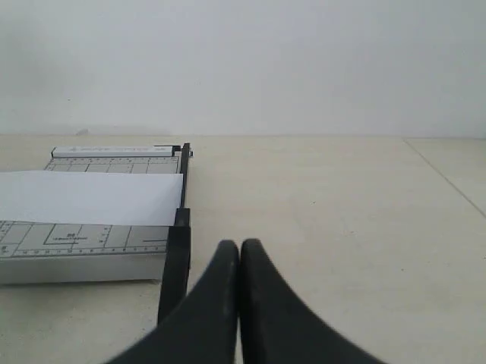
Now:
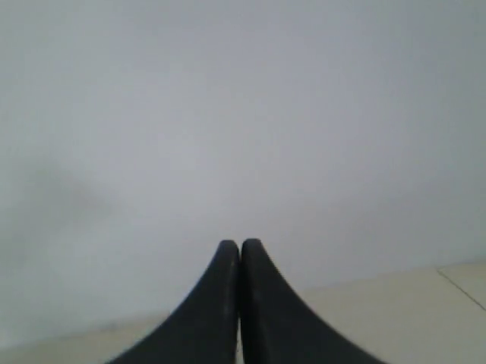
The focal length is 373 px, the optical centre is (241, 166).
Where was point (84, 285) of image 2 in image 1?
[50, 58]
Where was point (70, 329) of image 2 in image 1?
[30, 102]
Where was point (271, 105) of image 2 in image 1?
out of view
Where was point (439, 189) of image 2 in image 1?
[432, 47]
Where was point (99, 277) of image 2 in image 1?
[67, 52]
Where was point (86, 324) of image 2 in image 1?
[48, 100]
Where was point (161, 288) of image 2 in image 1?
[130, 82]
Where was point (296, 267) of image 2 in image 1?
[270, 95]
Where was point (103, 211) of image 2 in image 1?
out of view
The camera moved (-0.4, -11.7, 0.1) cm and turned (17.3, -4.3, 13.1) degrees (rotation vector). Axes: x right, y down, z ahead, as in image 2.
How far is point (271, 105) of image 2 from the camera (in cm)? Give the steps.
Match in image 1: out of view, so can't triangulate
Depth by eye ≈ 56.7 cm
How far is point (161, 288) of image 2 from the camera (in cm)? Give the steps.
Match in image 1: (130, 82)
Lens distortion: small
Without the rotation = (130, 82) rotated by (-17.3, 4.3, -13.1) degrees = (158, 219)
Disparity in y = 219 - 288 = -69 px
Pixels from centre = 219 - 166 = 53 px
Depth = (focal length · move down - pixels from centre · move ahead) / disparity = (373 · (-11.7) - 53 · 0.1) / (-69) = (-4364.1 - 5.3) / (-69) = -4369.4 / (-69) = 63.3 cm
